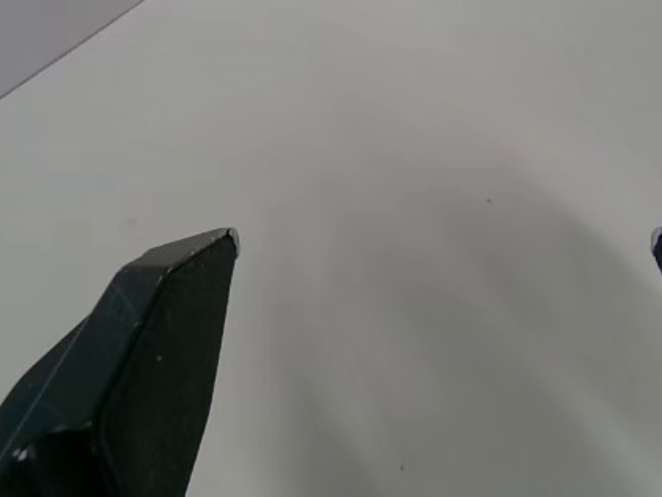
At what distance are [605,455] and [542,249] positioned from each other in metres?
0.052

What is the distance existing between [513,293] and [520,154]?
42 millimetres

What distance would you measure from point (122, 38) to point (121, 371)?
19.8 centimetres

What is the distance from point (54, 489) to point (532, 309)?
0.113 m

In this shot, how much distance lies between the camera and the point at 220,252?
98 mm

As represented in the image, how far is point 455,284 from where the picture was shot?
15.7cm

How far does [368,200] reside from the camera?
175mm

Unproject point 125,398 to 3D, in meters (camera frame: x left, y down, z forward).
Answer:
(0.020, 0.015, 0.066)

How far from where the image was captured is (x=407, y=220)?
16.9 centimetres

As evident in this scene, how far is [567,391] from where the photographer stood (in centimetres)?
13.4

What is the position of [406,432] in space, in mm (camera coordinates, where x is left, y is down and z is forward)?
(-17, 42, 144)

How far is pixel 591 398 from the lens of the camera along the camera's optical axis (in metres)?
0.131

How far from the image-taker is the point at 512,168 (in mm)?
167

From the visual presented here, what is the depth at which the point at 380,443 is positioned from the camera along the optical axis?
5.70 inches

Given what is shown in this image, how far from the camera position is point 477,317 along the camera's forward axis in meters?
0.151

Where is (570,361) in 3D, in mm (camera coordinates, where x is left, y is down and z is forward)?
(-54, 26, 137)

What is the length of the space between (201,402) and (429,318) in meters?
0.079
